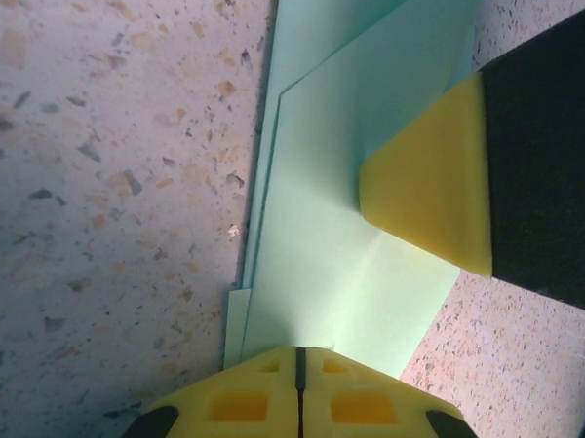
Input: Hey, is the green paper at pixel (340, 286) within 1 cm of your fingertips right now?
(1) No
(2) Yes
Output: 1
